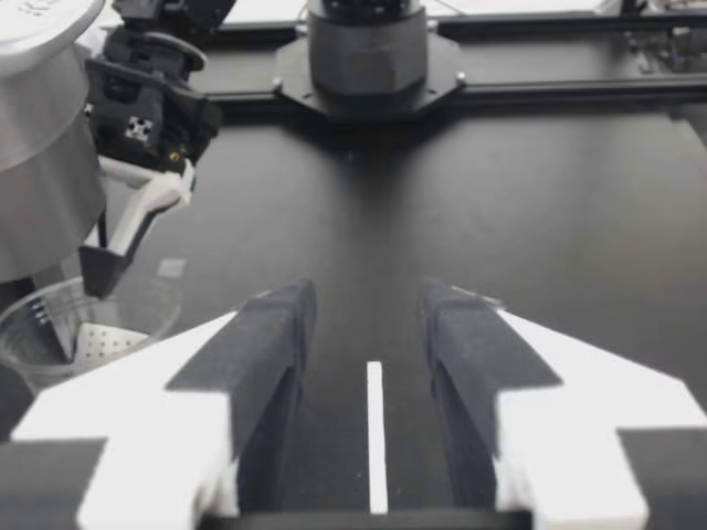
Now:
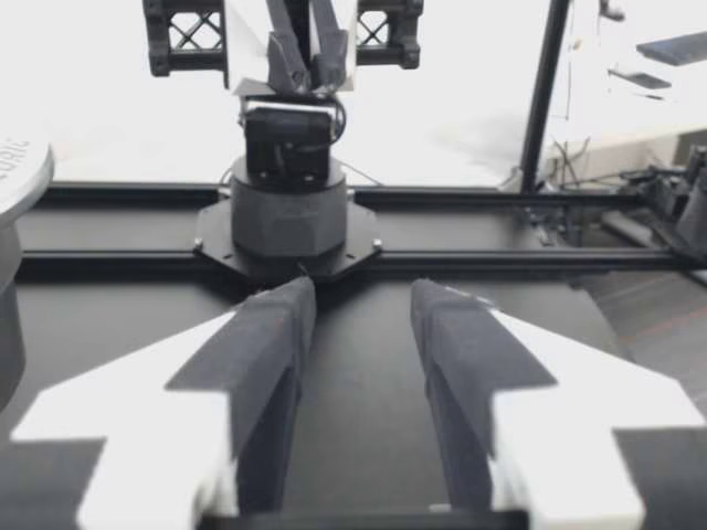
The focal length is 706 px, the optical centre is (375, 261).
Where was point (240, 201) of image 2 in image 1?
[316, 37]
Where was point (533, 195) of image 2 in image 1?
[633, 18]
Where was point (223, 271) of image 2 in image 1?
[304, 111]
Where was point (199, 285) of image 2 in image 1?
[283, 127]
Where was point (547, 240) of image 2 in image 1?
[647, 67]
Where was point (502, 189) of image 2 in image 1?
[599, 12]
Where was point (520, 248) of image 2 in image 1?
[616, 77]
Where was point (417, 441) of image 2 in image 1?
[498, 276]
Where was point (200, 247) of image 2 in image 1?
[279, 88]
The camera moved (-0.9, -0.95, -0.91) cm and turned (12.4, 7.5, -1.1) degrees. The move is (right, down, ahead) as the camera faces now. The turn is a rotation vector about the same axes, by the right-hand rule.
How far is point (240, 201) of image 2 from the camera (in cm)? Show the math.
Match in image 1: (316, 37)
Lens distortion: small
With the camera's turn undone = (316, 37) rotated by (-12.4, -7.5, 1.1) degrees = (229, 192)
Parallax in x = 229 − 240 = -11 px
Pixels from centre = 229 − 375 = -146 px
Depth = (focal length × move right − pixels from centre × move ahead) ÷ parallax = (706 × (-0.9) − (-146) × (-0.91)) ÷ (-11) = (-635.4 − 132.86) ÷ (-11) = -768.26 ÷ (-11) = 69.8 cm
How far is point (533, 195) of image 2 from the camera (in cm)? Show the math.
Match in image 1: (633, 18)
Lens distortion: small
With the camera's turn undone = (633, 18) rotated by (-12.4, -7.5, 1.1) degrees = (526, 189)
Parallax in x = 526 − 533 = -7 px, too small to triangulate
Depth ≈ 91.3 cm
